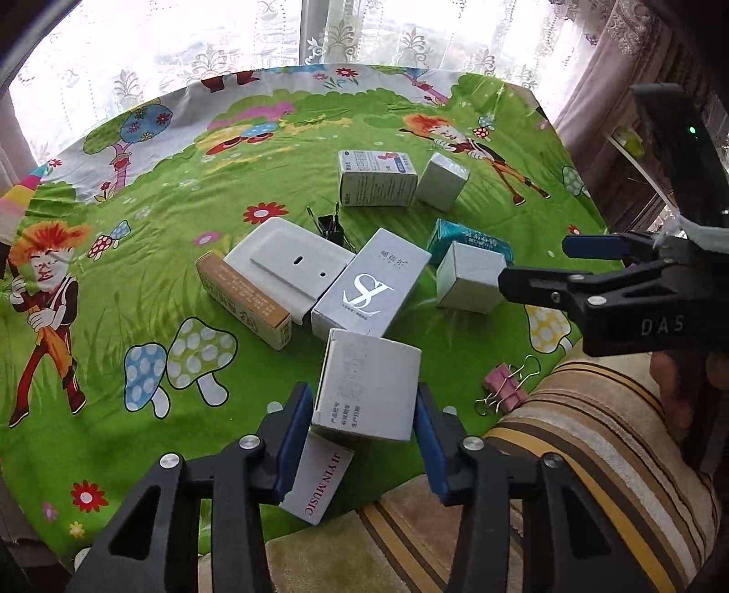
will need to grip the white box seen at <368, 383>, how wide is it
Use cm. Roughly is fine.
Around 4 centimeters
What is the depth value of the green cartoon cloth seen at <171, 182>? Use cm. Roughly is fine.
Around 26 centimeters
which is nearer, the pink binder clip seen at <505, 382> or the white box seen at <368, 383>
The white box
